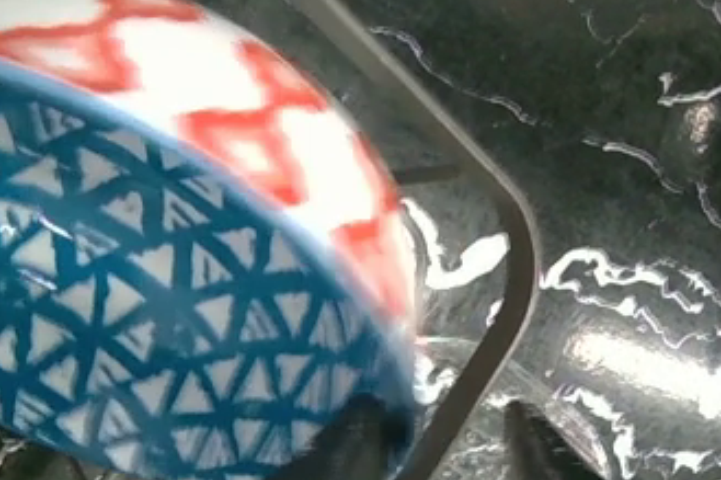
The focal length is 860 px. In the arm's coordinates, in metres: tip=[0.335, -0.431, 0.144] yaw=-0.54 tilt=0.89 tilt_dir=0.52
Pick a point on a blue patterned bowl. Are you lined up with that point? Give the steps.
Blue patterned bowl: at (86, 233)
Spot straight below the gripper: (239, 324)
Error right in the image ≈ -0.051 m
Error up in the image ≈ 0.031 m
Image right, in the arm's axes = (cos(yaw), sin(yaw)) = (cos(-0.54), sin(-0.54)) = (0.858, -0.514)
Image up, in the arm's axes = (-sin(yaw), cos(yaw)) = (0.514, 0.858)
Move = error right * image right + error up * image up = -0.051 * (0.858, -0.514) + 0.031 * (0.514, 0.858) = (-0.028, 0.053) m
Goal = tip + move = (0.335, -0.431) + (-0.028, 0.053) = (0.307, -0.378) m
Distance to move = sqrt((-0.028)^2 + 0.053^2) = 0.060 m
Lined up (within 0.02 m)? 0.060 >= 0.02, so no
